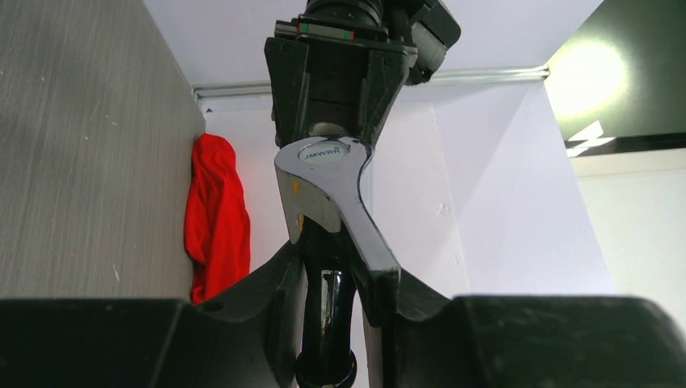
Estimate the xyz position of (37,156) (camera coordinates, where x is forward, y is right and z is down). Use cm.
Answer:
(30.9, -26.9, -3.8)

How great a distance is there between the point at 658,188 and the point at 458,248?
2.482 ft

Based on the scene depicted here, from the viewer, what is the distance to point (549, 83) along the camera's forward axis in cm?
100.7

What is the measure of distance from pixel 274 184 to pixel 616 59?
1.419 m

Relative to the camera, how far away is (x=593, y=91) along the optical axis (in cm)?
128.2

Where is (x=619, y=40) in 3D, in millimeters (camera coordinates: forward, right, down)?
(1373, 1113, -626)

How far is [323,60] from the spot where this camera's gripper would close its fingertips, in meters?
0.101

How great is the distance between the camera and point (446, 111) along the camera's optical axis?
0.943 metres

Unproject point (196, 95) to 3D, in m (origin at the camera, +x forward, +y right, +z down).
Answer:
(0.874, -0.358, -0.258)

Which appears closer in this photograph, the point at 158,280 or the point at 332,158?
the point at 332,158

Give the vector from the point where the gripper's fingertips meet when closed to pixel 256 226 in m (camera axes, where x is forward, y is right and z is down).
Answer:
(0.643, -0.184, 0.046)

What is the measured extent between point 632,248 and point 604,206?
13.4 cm

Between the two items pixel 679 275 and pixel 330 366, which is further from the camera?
pixel 679 275

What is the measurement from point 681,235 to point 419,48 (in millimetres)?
1211

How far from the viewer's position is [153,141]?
0.551 meters

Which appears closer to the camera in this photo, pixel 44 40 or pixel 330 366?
pixel 330 366

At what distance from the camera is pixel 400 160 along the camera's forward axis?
2.895 feet

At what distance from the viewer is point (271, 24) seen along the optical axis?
735 mm

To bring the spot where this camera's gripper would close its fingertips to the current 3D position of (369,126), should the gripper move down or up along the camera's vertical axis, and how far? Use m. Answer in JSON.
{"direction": "up", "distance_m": 0.052}

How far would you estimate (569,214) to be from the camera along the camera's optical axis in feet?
2.837

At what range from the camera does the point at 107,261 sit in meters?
0.400

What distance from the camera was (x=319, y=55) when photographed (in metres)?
0.187

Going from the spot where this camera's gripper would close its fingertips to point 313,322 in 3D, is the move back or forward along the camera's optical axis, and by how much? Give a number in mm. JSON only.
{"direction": "back", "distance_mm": 49}

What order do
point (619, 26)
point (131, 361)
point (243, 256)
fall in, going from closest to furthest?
point (131, 361)
point (243, 256)
point (619, 26)

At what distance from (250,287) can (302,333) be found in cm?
3.3

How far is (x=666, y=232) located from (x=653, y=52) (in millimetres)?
815

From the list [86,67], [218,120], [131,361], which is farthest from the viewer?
[218,120]
